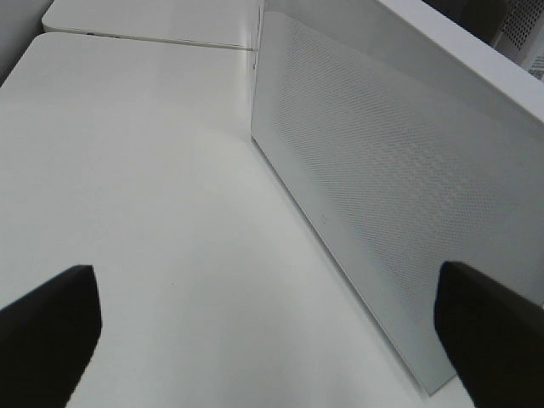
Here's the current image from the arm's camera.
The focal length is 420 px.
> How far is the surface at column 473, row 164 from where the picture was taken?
Roughly 9.5 inches.
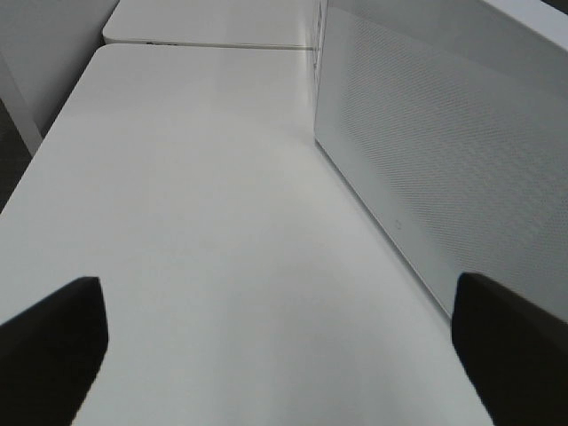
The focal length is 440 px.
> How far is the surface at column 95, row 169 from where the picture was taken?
Roughly 16.9 inches.
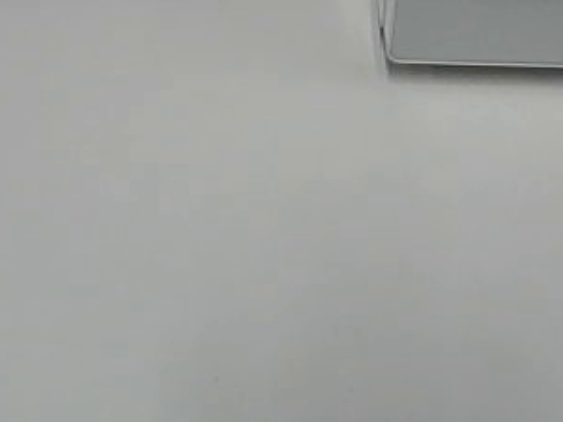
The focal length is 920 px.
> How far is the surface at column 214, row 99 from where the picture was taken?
Roughly 16.0 inches.
